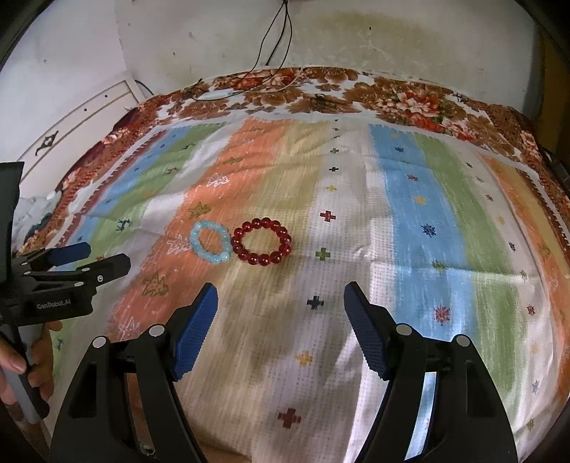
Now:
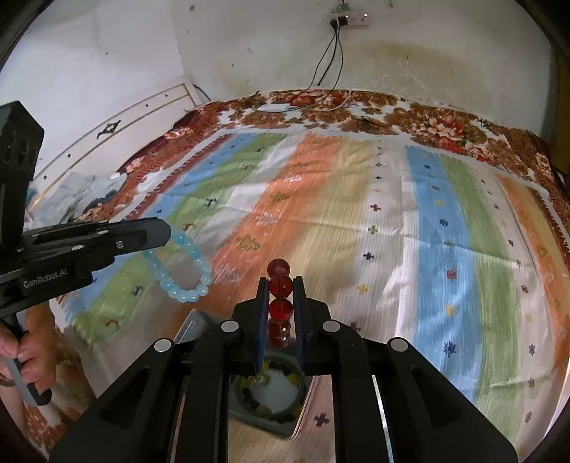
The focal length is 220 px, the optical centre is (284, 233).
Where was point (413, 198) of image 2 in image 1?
[383, 196]
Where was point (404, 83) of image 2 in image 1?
[366, 57]
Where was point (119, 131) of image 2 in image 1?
[57, 142]
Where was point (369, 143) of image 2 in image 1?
[323, 124]
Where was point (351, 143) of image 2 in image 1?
[300, 126]
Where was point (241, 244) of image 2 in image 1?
[146, 288]
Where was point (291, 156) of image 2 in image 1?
[222, 150]
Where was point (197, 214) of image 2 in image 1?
[109, 242]
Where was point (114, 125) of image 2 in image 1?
[52, 137]
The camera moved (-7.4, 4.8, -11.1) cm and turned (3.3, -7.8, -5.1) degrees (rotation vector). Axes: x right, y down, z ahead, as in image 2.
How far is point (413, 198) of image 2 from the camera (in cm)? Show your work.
In image 1: (383, 196)
Lens distortion: too large to triangulate
Estimated depth ≈ 37.6 cm
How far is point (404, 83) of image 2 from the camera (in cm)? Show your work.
In image 1: (366, 57)
Lens distortion: too large to triangulate
Estimated depth ≈ 68.7 cm
